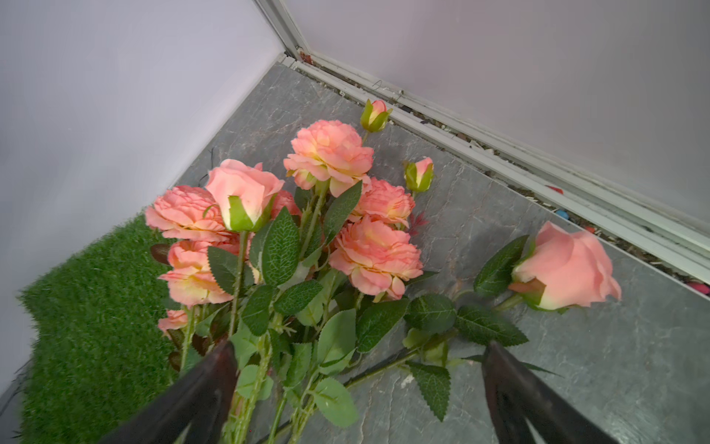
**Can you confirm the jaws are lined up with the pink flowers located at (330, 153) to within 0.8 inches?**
no

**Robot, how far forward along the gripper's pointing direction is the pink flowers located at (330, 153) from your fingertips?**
around 12.8 centimetres

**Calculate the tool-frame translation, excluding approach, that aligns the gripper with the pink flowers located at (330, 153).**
left 2.1 centimetres; up 4.4 centimetres

